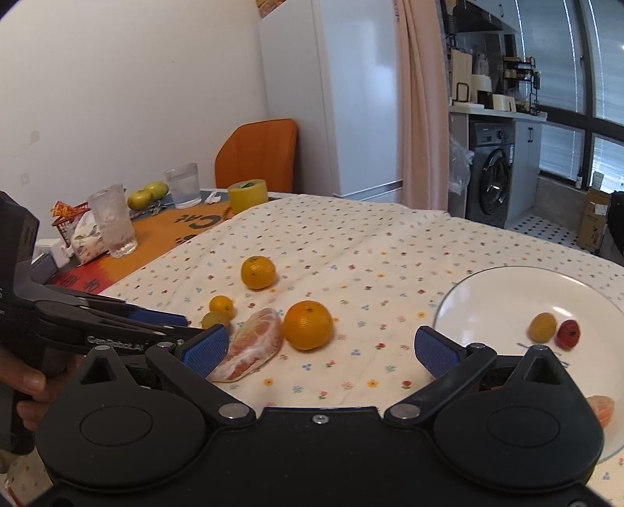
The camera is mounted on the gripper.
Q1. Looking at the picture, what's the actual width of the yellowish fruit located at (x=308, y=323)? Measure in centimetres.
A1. 4.2

